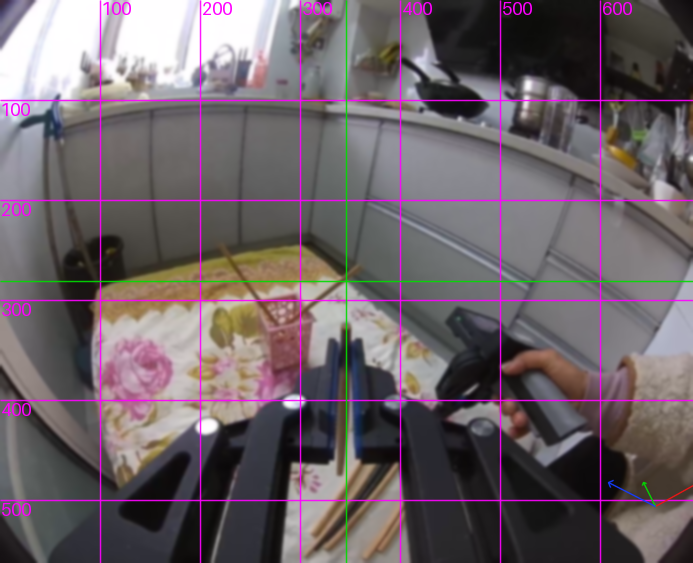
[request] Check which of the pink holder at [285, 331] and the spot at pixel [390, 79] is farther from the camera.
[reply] the spot at pixel [390, 79]
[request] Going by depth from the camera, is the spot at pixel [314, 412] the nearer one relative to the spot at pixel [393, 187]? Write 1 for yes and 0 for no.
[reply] 1
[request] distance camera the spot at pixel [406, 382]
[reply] 46.2 centimeters
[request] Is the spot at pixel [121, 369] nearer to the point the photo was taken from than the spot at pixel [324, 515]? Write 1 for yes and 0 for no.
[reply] 0
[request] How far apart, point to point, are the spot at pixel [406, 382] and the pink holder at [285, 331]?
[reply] 22.8 centimeters
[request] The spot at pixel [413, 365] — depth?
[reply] 49.8 centimeters
